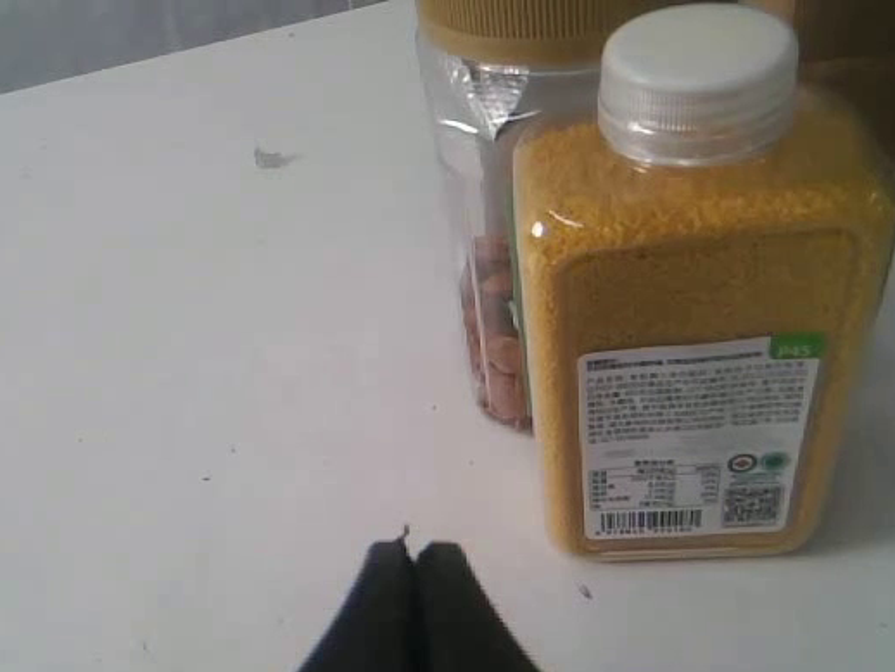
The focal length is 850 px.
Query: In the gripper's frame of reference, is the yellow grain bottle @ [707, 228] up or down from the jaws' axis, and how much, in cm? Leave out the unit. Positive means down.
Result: -3.8
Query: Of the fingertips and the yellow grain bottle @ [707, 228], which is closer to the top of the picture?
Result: the yellow grain bottle @ [707, 228]
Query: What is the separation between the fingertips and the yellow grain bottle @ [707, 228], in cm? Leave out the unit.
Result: 10.8
